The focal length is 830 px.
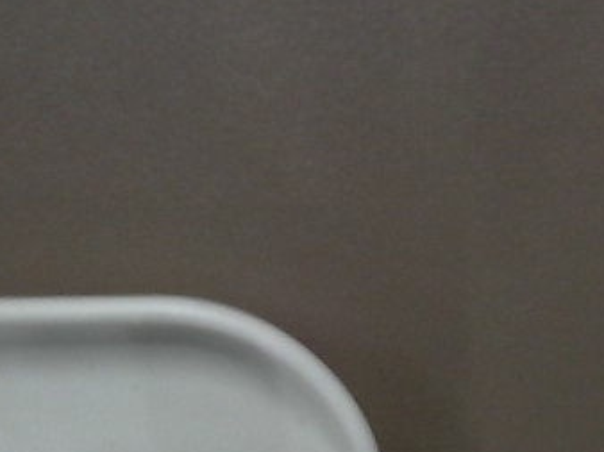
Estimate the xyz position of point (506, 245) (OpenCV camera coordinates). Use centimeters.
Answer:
(3.1, 0.3, 12.6)

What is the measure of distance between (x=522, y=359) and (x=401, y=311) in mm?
21

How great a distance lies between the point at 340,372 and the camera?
0.128 meters

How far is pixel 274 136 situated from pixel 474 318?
0.136 feet

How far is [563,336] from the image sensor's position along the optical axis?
0.128 metres

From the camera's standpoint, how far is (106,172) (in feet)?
0.402

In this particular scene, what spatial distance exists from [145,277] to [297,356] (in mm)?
26

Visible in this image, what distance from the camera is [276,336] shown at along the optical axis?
124 mm

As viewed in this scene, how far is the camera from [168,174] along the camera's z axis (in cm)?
12.3

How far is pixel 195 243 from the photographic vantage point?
0.124m

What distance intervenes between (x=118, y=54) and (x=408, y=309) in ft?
0.186

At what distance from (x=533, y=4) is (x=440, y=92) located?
17 mm

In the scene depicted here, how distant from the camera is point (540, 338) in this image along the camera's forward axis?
0.128m

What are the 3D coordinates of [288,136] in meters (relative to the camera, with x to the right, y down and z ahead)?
(-0.002, -0.013, 0.122)

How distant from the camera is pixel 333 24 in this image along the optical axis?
0.120m

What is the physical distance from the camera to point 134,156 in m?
0.122

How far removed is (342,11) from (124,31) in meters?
0.031

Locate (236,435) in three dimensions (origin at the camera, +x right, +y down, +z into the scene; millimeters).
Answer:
(-10, 33, 126)
